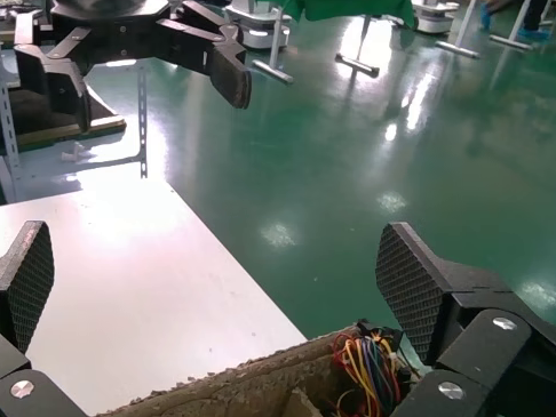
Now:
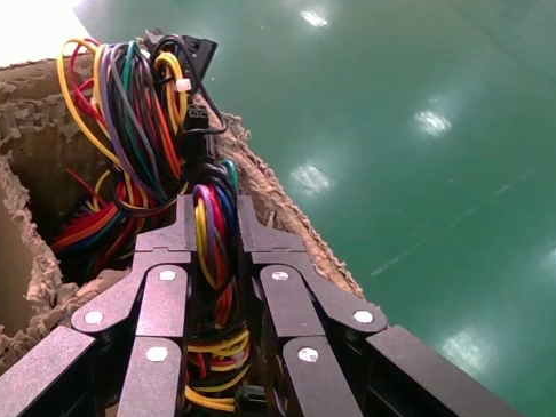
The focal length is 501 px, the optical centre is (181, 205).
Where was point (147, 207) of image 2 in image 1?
out of view
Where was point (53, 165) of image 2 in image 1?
[315, 392]
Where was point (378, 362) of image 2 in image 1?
on the gripper
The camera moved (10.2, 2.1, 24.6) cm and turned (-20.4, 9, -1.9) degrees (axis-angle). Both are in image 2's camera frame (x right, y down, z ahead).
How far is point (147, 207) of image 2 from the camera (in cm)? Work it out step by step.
Match in image 1: out of view, so can't triangulate
Estimated depth ~ 20.4 cm
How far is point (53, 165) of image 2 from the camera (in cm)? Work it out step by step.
Match in image 1: (315, 392)
Lens distortion: small
Without the rotation = (315, 392) rotated by (20.4, -9, 1.9) degrees = (224, 206)
Disparity in x = 224 - 53 = 171 px
Pixels from centre = 224 - 181 = 43 px
Depth = (focal length * move right - pixels from centre * move ahead) / disparity = (501 * 10.2 - 43 * 24.6) / 171 = (5110.2 - 1057.8) / 171 = 4052.4 / 171 = 23.7 cm
